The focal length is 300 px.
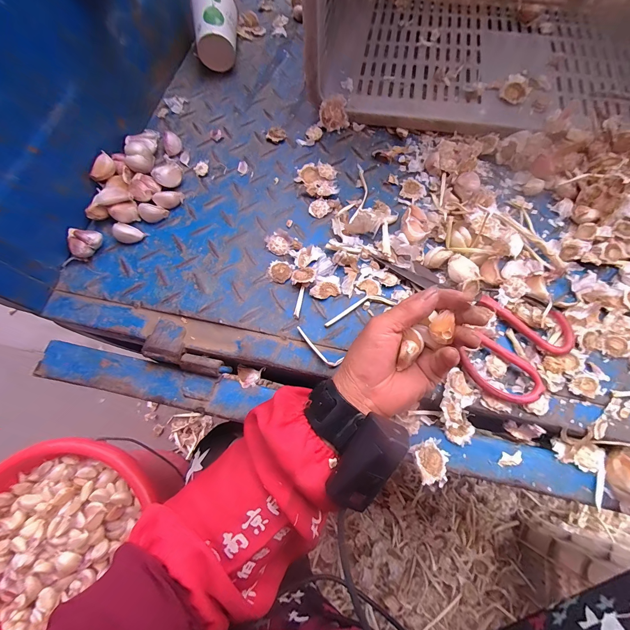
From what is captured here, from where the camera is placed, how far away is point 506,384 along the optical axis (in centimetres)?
28.8

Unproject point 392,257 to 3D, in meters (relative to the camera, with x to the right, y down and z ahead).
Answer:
(0.082, -0.061, 0.325)

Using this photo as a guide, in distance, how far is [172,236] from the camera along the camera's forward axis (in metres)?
0.358

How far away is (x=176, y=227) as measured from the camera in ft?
1.189

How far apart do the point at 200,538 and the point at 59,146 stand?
392 millimetres

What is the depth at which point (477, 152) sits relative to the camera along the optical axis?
0.377 meters

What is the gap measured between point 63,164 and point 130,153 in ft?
0.256

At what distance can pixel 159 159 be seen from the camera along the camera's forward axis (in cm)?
40.1

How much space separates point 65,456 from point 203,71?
2.119 feet

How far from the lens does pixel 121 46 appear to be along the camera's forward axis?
355 mm

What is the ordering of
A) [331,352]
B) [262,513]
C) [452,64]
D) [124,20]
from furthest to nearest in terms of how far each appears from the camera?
[452,64] > [124,20] > [331,352] > [262,513]

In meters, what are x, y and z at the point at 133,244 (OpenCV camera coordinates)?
(-0.210, -0.081, 0.351)

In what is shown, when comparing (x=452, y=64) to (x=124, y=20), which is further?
(x=452, y=64)

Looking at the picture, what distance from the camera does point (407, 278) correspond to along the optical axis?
0.324 m

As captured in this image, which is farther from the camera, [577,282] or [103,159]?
[103,159]

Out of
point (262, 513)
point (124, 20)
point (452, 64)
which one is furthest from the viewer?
point (452, 64)

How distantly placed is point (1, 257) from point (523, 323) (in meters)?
0.503

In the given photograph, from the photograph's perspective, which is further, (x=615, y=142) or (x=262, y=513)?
(x=615, y=142)

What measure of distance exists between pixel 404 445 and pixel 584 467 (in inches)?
8.11

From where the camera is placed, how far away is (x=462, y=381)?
28.4 centimetres

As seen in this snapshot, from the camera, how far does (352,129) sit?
407mm

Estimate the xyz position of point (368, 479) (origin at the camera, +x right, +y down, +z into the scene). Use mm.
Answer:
(37, 115, 212)

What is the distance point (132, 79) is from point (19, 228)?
0.771ft
